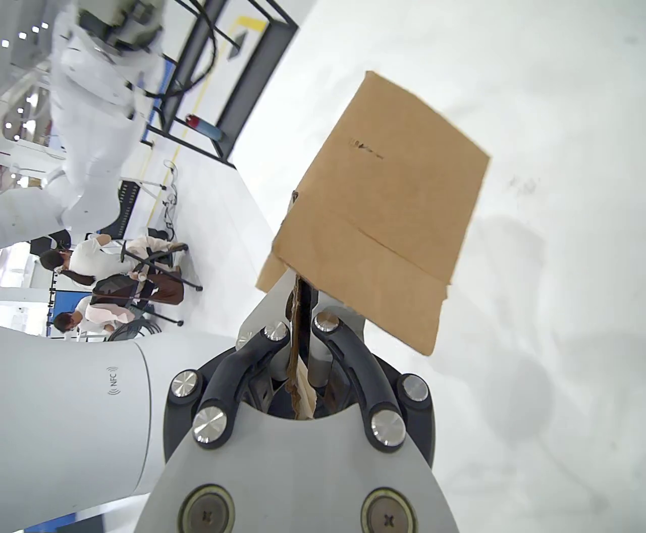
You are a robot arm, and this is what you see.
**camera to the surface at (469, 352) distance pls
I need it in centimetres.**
Roughly 24.2 cm.

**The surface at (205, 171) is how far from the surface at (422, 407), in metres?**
Best guess: 2.496 m.

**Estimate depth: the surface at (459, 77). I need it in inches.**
Depth: 11.2 in.

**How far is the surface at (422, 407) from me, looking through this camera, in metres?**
Around 0.069 m.

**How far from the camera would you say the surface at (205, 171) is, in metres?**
Maybe 2.203 m.

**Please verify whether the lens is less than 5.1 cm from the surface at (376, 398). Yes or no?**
No

